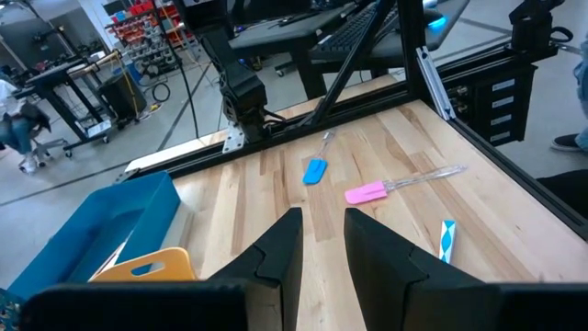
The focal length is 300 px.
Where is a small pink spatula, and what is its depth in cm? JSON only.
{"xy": [374, 191], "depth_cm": 44.7}
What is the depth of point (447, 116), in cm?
53.6
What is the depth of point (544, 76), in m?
1.91
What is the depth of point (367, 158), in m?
0.52
